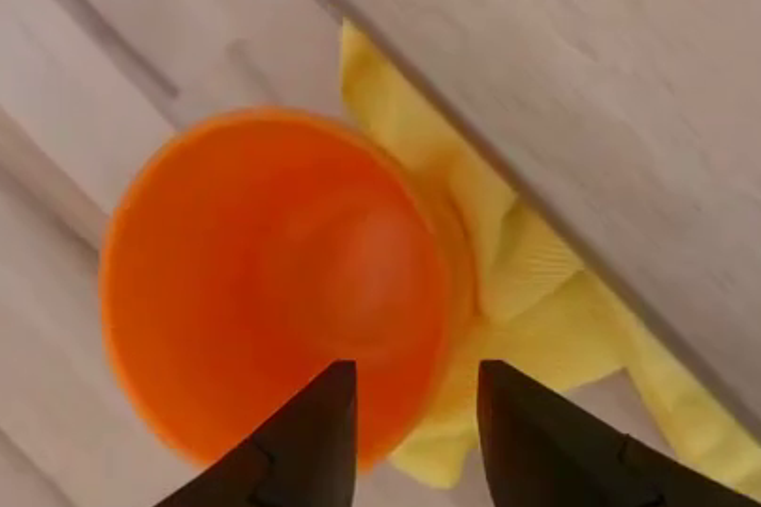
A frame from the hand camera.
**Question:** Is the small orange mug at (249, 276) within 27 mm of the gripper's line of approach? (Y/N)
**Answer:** N.

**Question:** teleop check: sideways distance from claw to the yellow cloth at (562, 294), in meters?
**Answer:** For the yellow cloth at (562, 294): 0.050 m to the right.

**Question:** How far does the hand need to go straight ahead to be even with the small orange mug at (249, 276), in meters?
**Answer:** Approximately 0.082 m.

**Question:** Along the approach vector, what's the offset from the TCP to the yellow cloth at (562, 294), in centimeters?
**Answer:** About 8.6 cm.

